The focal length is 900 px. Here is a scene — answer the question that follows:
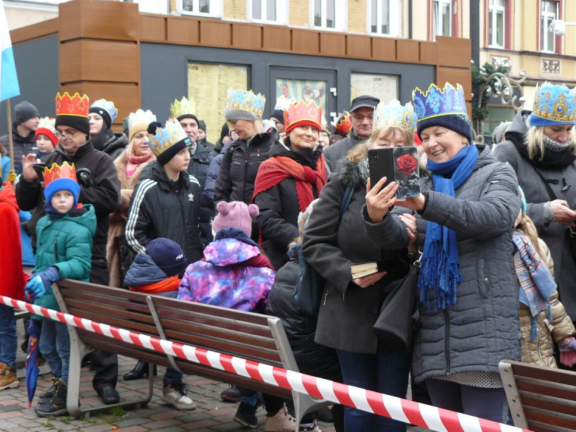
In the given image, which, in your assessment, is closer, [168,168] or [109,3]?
[168,168]

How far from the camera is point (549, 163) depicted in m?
5.40

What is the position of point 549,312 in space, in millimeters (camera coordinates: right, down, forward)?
(1252, 461, 4331)

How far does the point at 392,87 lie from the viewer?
1291 cm

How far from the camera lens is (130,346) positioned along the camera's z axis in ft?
19.4

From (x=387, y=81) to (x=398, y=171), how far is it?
9706 millimetres

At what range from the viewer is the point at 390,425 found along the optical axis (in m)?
4.25

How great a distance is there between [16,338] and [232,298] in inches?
95.1

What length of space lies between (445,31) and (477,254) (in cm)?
2681

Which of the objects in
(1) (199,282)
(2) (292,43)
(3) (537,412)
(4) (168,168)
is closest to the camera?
(3) (537,412)

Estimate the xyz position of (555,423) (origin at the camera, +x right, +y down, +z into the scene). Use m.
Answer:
(1.03, 0.80, 3.51)

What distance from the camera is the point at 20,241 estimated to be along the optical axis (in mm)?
7203

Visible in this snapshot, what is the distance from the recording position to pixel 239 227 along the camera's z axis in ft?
19.9

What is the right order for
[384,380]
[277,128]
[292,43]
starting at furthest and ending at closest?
[292,43], [277,128], [384,380]

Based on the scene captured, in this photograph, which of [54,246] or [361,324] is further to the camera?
[54,246]

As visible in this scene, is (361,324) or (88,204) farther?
(88,204)

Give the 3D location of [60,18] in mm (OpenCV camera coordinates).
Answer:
(-2632, -2295, 10324)

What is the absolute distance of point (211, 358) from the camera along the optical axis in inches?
199

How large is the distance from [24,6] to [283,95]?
40.6 feet

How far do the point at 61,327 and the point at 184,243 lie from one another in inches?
42.4

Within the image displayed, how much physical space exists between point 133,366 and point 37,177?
1849 millimetres

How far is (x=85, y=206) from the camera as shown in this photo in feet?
21.2

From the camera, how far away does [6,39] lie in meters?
8.23
